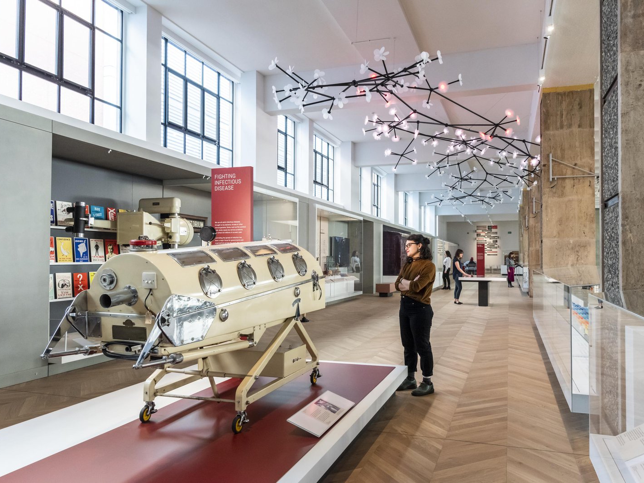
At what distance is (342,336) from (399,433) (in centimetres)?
436

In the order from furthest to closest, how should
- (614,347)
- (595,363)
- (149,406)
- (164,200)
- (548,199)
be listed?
(548,199)
(164,200)
(149,406)
(595,363)
(614,347)

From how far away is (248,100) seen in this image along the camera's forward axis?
10893 millimetres

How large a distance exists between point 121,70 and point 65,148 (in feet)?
9.68

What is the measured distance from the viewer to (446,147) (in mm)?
15844

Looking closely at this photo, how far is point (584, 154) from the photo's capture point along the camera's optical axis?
8.68 m

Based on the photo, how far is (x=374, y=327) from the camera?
352 inches

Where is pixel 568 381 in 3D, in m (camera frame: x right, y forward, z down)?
(2.23, 4.09, 1.27)

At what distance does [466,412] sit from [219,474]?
2.46m

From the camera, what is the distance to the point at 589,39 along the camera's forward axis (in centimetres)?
671

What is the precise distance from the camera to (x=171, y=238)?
20.0 ft

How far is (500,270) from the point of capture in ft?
129

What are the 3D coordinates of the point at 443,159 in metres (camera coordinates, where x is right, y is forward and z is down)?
(3.59, 13.50, -2.42)

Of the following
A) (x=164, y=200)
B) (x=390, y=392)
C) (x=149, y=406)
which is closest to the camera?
(x=149, y=406)

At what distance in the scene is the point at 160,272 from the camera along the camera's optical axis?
105 inches

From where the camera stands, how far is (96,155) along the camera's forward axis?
6.08 metres

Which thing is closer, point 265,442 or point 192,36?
point 265,442

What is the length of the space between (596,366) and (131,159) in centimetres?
585

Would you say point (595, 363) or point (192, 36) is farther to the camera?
point (192, 36)

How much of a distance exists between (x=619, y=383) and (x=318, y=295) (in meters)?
2.53

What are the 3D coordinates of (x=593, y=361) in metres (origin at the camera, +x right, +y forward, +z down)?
(1.63, 2.71, 0.72)

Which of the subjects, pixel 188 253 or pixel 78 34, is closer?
pixel 188 253

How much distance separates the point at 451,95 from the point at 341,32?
2.74 meters
